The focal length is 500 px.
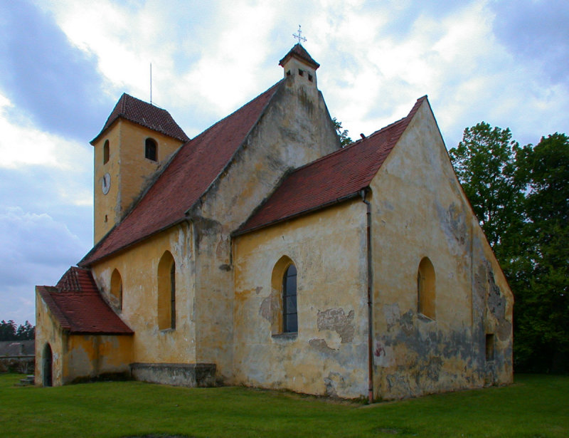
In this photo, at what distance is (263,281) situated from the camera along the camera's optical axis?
15.2 m

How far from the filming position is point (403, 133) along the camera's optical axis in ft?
47.3

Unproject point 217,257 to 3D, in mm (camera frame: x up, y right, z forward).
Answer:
(-1230, -2152, 15891)

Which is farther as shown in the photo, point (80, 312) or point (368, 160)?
point (80, 312)

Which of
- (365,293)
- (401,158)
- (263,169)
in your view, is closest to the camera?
(365,293)

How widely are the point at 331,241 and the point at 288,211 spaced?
212cm

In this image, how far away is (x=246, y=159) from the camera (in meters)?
17.2

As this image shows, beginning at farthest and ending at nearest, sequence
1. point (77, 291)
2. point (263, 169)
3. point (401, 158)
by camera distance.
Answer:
1. point (77, 291)
2. point (263, 169)
3. point (401, 158)

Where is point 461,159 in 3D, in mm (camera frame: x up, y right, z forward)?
(3611, 10725, 30000)

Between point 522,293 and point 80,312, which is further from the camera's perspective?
point 522,293

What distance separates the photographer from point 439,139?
1609 cm

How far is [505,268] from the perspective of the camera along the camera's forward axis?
24.5 meters

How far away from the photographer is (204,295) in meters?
15.4

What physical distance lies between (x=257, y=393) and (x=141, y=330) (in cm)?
637

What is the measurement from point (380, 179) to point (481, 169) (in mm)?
17523

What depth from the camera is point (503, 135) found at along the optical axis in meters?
28.8

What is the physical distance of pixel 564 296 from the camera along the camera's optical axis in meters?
23.3

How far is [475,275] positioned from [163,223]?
35.1 feet

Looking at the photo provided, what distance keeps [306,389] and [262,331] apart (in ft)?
8.16

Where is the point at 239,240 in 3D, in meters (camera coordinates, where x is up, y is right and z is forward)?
(-0.70, -1.48, 16.31)

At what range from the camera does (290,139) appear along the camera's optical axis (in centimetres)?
1878

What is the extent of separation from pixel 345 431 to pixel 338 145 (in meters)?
14.2

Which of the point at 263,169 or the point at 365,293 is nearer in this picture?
the point at 365,293
